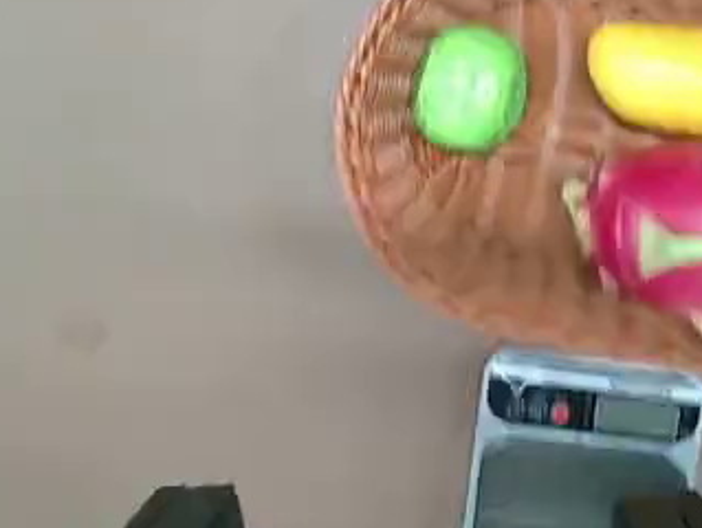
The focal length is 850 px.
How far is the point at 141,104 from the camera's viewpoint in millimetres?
587

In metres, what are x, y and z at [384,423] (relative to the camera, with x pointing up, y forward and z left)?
(-0.109, 0.591, -0.024)

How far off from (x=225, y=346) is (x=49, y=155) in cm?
17.3

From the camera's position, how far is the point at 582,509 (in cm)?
55.3

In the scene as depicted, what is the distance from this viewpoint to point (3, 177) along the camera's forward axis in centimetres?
61.2

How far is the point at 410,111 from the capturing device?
0.55 meters

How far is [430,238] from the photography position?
1.761 ft

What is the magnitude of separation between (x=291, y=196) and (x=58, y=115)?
164 millimetres

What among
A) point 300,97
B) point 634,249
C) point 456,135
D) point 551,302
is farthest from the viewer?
point 300,97

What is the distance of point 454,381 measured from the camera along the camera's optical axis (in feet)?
1.90

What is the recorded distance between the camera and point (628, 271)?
1.473 ft

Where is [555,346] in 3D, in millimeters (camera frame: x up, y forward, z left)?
(-50, 500, -123)

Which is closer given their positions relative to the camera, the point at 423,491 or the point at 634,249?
the point at 634,249

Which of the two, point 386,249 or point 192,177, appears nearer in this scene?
point 386,249

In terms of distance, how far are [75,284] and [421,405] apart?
0.25 meters

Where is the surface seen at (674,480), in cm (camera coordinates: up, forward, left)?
(-14.3, 53.7, -21.2)

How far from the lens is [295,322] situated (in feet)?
1.94

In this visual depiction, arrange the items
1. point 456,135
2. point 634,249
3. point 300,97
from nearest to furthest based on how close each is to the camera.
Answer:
point 634,249 → point 456,135 → point 300,97

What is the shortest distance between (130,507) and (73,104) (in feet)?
0.92

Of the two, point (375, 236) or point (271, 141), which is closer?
point (375, 236)

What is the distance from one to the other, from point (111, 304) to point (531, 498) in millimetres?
313

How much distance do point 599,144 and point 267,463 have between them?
0.32 metres

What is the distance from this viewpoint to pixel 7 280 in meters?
0.62
